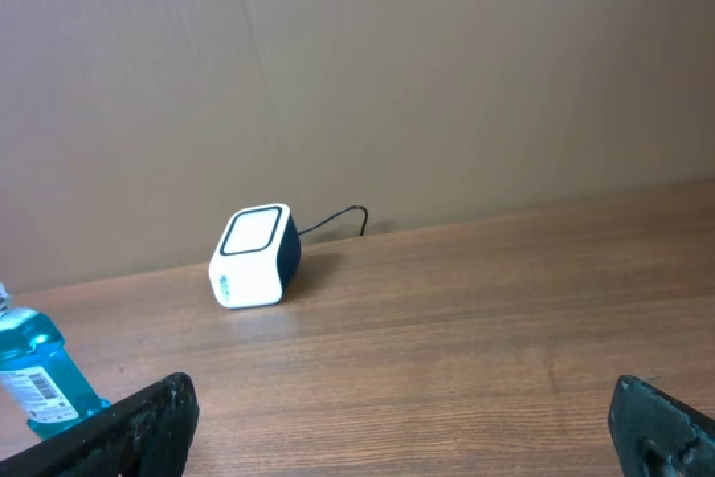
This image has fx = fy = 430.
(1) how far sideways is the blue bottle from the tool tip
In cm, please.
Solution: 27.6 cm to the left to line up with the blue bottle.
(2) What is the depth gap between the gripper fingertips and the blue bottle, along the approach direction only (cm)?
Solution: Approx. 17.2 cm.
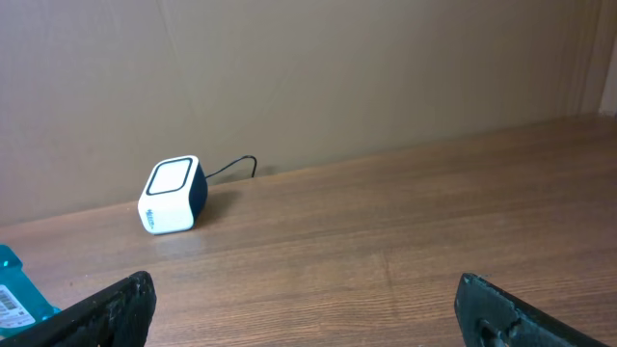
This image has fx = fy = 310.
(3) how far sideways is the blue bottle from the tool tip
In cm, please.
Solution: 28.9 cm to the left to line up with the blue bottle.
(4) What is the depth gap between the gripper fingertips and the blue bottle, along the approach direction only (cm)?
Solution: Approx. 15.9 cm.
